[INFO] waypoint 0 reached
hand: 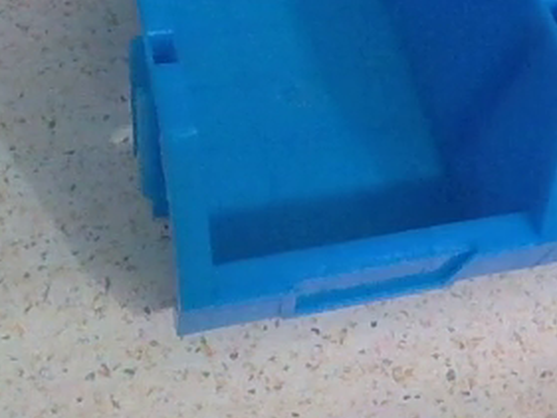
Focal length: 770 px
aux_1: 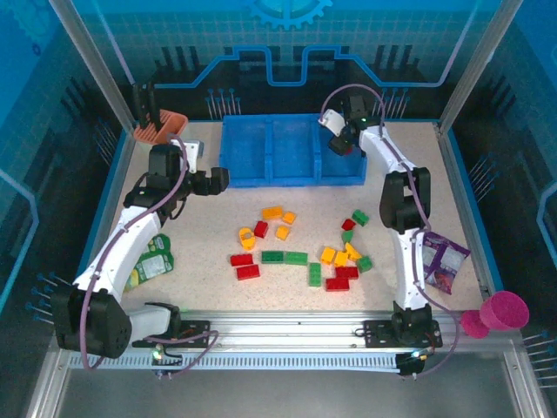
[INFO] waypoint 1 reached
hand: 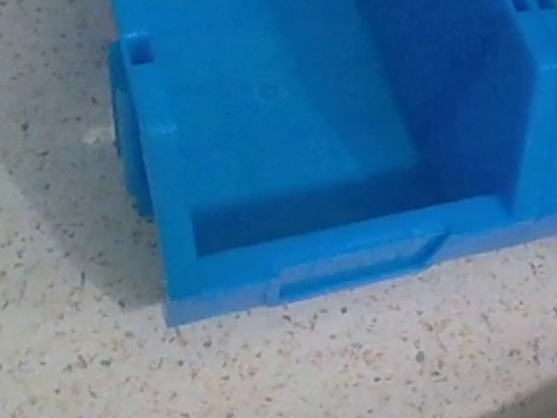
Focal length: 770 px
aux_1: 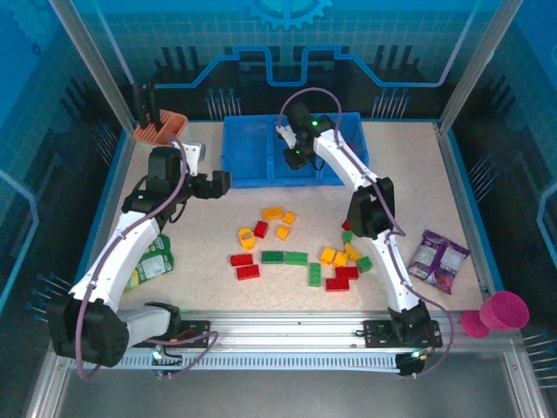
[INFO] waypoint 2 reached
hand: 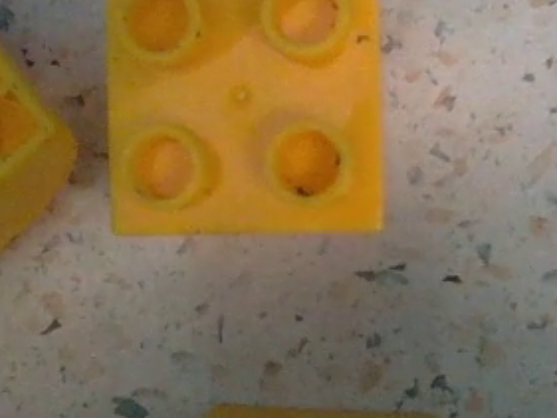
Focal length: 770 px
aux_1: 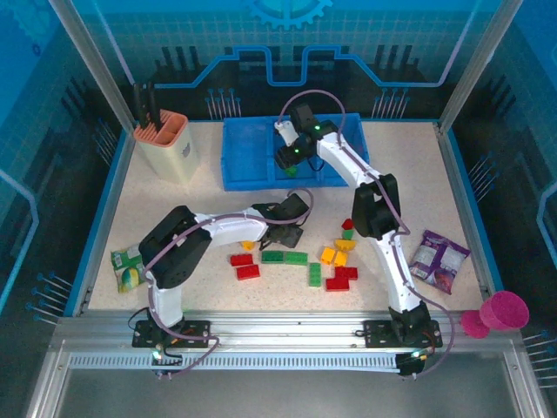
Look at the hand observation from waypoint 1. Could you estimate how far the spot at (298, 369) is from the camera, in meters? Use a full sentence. From where the picture was taken, the spot at (298, 369) is about 0.326 meters away.
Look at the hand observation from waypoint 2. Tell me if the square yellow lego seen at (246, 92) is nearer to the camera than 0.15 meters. yes
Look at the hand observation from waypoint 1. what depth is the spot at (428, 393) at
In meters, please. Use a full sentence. The spot at (428, 393) lies at roughly 0.328 meters from the camera.
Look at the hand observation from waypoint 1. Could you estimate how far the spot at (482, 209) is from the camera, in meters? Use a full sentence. Relative to the camera, the spot at (482, 209) sits at a depth of 0.307 meters.
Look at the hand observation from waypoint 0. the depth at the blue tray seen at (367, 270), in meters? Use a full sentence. The blue tray seen at (367, 270) has a depth from the camera of 0.279 meters.
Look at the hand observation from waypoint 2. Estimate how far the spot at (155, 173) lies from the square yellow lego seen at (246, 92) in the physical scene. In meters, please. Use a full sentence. The Euclidean distance from the square yellow lego seen at (246, 92) to the spot at (155, 173) measures 0.014 meters.
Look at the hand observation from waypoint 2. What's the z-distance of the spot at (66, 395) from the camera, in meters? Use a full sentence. Along the camera's viewing axis, the spot at (66, 395) is 0.111 meters out.
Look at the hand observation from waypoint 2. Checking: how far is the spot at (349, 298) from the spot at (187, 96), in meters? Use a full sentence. Between the spot at (349, 298) and the spot at (187, 96), the distance is 0.036 meters.
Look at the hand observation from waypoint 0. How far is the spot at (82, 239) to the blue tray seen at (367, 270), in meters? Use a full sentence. The Euclidean distance from the spot at (82, 239) to the blue tray seen at (367, 270) measures 0.125 meters.
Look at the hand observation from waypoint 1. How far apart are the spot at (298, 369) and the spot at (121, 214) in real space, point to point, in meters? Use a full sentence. The vector from the spot at (298, 369) to the spot at (121, 214) has a length of 0.103 meters.
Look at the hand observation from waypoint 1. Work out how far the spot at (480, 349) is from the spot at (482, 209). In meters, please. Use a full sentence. Measured point to point, the spot at (480, 349) and the spot at (482, 209) are 0.072 meters apart.
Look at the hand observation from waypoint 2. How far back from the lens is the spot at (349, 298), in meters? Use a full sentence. Measured from the camera, the spot at (349, 298) is 0.104 meters away.
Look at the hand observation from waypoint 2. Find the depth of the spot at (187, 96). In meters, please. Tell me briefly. The spot at (187, 96) sits 0.088 meters from the camera.
